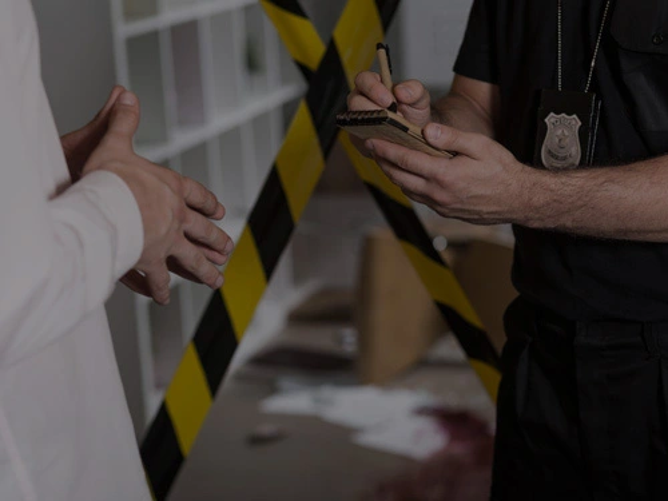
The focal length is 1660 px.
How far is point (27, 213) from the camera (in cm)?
163.7
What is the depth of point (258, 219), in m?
2.364
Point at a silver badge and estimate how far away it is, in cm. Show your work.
Pixel: (561, 142)
Endpoints: (560, 169), (564, 114)
Span in pixels = √((564 - 560)² + (169 - 114)²) = 55 px
Real span ≈ 7.0 cm
Distance = focal length · real span / span in pixels = 1660 · 7.0 / 55 = 211.3 cm
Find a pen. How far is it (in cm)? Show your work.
Pixel: (386, 71)
Endpoints: (381, 43), (394, 111)
Span in pixels = √((394 - 381)² + (111 - 43)²) = 69 px
Real span ≈ 8.5 cm
Distance = focal length · real span / span in pixels = 1660 · 8.5 / 69 = 204.5 cm
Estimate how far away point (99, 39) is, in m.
2.564
